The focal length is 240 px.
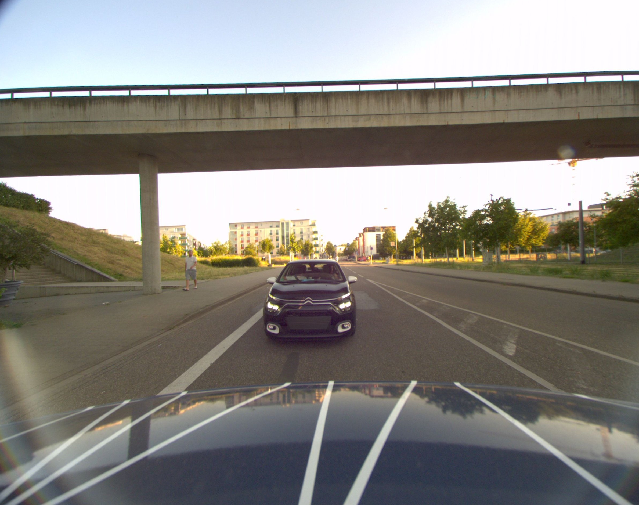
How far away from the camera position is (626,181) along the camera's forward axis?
2121cm

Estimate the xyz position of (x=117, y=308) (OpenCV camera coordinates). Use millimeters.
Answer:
(-6428, 1794, 8159)

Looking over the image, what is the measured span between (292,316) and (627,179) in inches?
1355

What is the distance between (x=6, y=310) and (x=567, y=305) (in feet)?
60.7

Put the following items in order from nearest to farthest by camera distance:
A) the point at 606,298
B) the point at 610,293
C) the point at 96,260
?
the point at 606,298 < the point at 610,293 < the point at 96,260

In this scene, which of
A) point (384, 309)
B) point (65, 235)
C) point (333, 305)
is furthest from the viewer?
point (65, 235)

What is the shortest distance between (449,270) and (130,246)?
29.8 metres

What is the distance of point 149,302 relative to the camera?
8842mm

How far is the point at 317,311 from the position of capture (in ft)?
13.2

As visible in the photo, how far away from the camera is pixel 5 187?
18977 millimetres

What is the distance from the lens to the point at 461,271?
19.7 meters

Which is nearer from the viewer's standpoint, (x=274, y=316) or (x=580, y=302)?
(x=274, y=316)

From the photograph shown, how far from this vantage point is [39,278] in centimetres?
1379

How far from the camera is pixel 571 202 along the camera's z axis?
21223 millimetres

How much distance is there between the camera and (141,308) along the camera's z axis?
785cm

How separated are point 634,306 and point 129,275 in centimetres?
2471

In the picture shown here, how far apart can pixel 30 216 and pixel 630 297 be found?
34145 millimetres

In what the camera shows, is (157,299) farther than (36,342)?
Yes

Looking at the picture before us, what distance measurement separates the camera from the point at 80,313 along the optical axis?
297 inches

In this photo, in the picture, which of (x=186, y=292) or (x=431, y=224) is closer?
(x=186, y=292)

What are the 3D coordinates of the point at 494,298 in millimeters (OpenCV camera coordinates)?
(6543, 1692, 8708)

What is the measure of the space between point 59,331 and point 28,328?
947 millimetres

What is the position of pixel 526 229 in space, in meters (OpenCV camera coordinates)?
(36.16, -4.00, 40.80)
